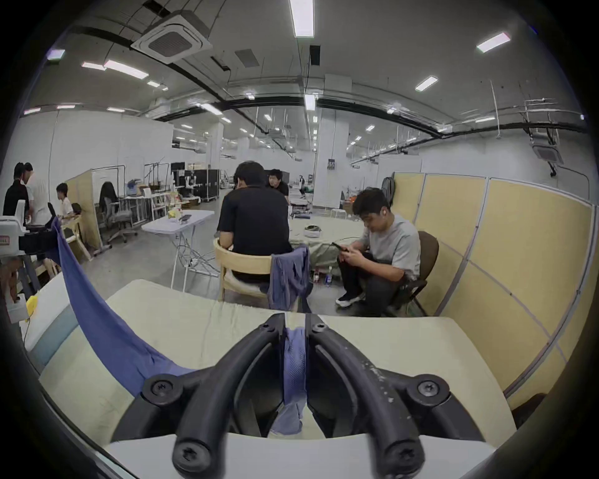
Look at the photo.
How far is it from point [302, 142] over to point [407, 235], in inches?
273.6 in
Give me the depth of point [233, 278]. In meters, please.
1.074 m
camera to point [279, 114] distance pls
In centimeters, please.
611.1 cm
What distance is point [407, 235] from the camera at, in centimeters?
91.4 cm
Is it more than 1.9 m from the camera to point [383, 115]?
yes
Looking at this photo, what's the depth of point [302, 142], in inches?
258.7 in
